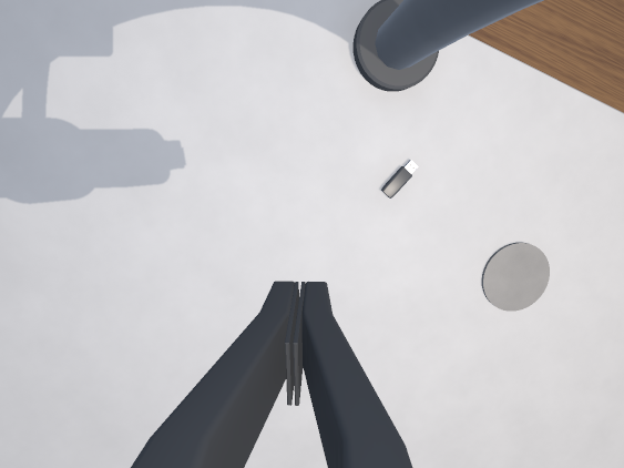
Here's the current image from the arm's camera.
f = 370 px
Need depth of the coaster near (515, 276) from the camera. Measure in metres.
0.469 m
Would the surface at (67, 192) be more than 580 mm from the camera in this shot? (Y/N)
N
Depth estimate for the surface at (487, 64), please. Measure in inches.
16.2 in
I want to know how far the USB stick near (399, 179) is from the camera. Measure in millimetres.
421 mm
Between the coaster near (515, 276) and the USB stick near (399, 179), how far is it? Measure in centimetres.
20.5 cm
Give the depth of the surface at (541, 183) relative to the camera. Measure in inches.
17.7 in
